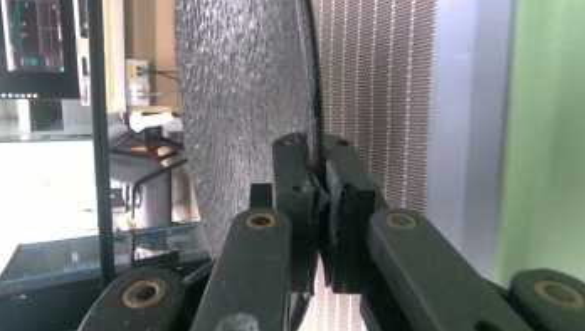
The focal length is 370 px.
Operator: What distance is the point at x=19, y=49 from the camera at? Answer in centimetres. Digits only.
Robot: 149.5
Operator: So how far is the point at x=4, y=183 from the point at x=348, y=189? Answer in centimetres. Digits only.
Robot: 452.7
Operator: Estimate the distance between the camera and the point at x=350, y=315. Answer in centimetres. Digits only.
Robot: 23.4
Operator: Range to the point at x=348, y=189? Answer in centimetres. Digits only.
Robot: 8.4
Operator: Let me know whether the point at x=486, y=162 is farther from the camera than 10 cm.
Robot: Yes.
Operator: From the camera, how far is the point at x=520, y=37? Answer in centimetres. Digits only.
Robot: 12.4
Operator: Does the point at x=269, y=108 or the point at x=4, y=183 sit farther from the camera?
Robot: point at x=4, y=183
